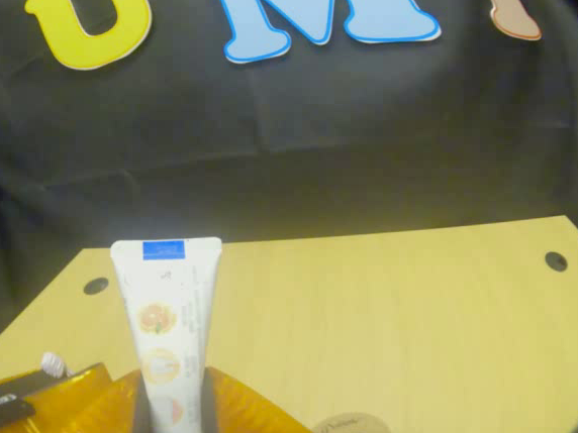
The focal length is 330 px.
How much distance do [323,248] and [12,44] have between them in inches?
34.90

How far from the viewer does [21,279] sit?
73.5 cm

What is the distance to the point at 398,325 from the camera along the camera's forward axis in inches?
15.08

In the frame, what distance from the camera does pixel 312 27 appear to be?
0.437 meters

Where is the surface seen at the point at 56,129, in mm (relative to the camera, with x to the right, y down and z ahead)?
(-504, -240, 573)

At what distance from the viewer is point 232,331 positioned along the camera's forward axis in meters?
0.400

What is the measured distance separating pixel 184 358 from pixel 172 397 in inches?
0.92

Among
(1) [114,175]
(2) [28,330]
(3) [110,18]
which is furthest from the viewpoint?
(1) [114,175]

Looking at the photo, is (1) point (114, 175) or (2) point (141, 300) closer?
(2) point (141, 300)

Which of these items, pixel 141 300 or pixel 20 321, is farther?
pixel 20 321

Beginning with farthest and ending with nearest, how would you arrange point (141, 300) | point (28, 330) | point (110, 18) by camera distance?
point (110, 18), point (28, 330), point (141, 300)

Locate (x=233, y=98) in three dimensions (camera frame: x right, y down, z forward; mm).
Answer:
(-80, -227, 516)

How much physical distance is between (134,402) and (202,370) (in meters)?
0.031

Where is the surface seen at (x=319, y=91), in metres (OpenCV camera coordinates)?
(0.063, -0.222, 0.489)

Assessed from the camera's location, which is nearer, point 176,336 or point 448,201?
point 176,336

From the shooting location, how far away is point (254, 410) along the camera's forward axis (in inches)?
3.92

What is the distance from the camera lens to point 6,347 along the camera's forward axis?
336 millimetres

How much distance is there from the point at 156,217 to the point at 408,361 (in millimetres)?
565

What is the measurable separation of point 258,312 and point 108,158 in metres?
0.471

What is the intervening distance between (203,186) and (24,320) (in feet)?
1.469

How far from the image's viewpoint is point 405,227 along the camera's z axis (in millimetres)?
577

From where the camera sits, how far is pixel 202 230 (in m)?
0.645

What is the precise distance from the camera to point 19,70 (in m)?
0.507
